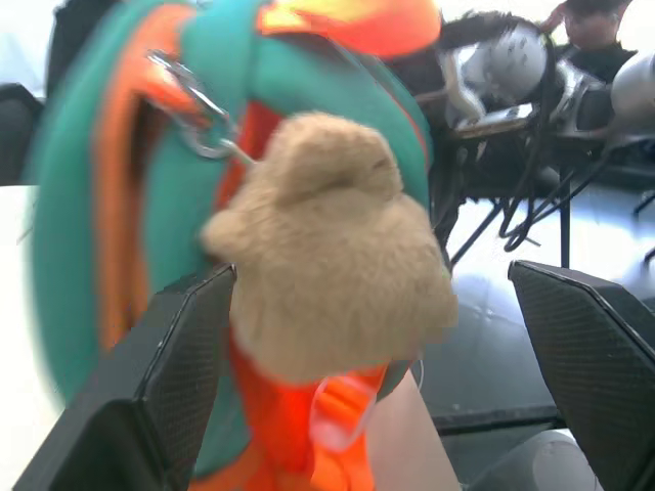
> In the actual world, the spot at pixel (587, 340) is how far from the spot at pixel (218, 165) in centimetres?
9.6cm
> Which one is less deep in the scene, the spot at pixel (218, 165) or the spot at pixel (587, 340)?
The spot at pixel (587, 340)
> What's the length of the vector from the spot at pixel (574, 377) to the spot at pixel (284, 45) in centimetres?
11.6cm
